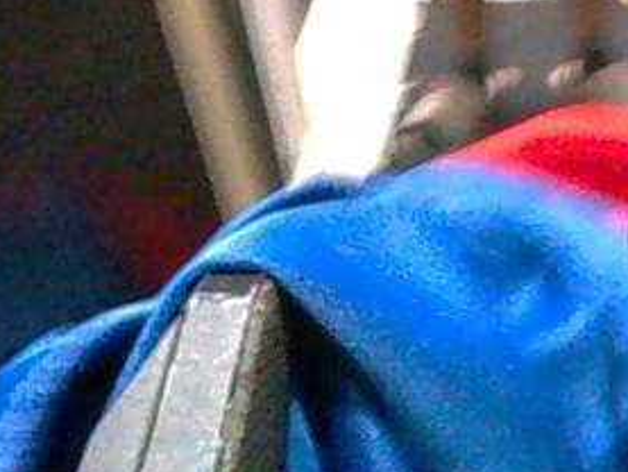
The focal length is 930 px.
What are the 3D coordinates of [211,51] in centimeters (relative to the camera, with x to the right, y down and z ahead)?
(-10.9, -19.8, 98.3)

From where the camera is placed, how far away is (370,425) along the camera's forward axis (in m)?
0.11

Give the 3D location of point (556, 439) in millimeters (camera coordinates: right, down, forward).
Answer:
(29, 24, 113)

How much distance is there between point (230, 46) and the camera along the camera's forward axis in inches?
39.70

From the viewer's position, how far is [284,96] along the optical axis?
111.1 centimetres

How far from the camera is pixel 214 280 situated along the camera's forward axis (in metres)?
0.09

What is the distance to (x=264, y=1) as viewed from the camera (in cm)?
104.6

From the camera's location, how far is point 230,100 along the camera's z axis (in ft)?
3.33

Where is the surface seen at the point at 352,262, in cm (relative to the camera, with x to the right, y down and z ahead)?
(0.5, 0.3, 11.5)

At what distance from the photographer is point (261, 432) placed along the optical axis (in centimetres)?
8.7

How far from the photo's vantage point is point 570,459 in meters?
0.11

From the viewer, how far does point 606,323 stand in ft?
0.41
